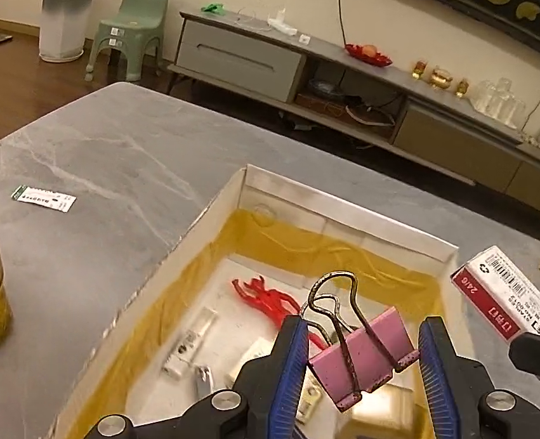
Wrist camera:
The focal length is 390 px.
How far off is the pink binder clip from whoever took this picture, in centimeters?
The camera is 10.8 cm from the pink binder clip.
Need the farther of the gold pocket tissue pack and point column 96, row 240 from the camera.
This image doesn't seem to have a gold pocket tissue pack in it.
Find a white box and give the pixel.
column 299, row 211
